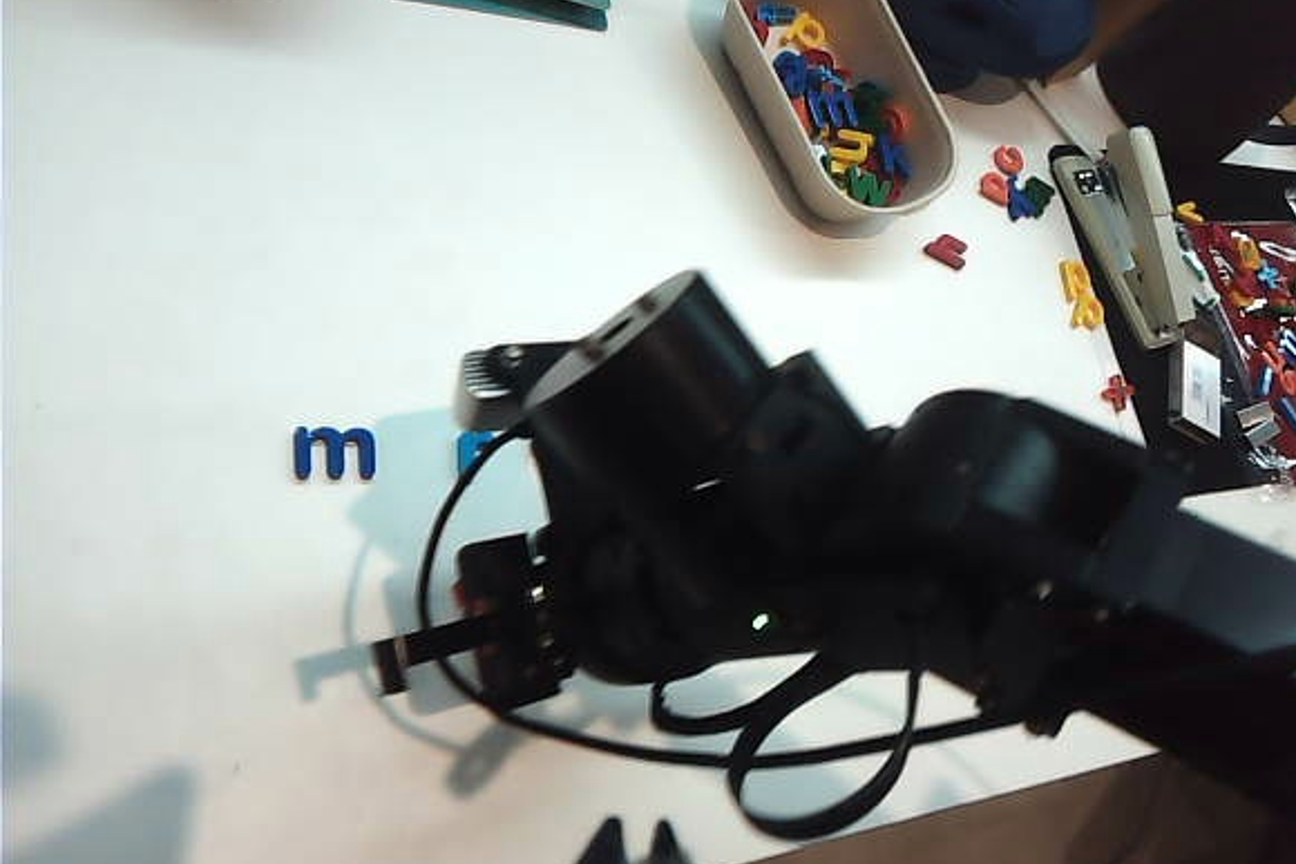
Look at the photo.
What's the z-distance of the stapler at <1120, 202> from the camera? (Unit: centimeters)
~76.7 centimeters
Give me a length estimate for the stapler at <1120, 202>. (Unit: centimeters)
~14.6 centimeters
